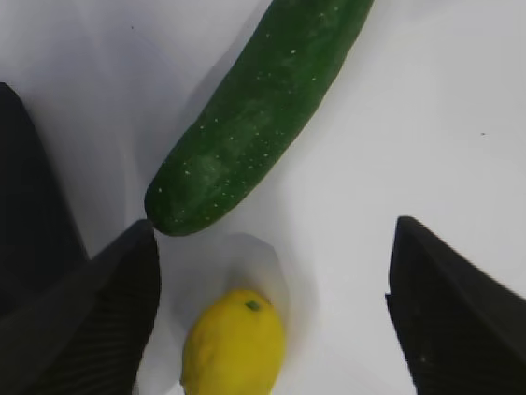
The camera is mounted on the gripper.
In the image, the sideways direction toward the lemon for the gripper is left.
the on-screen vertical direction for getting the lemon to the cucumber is up
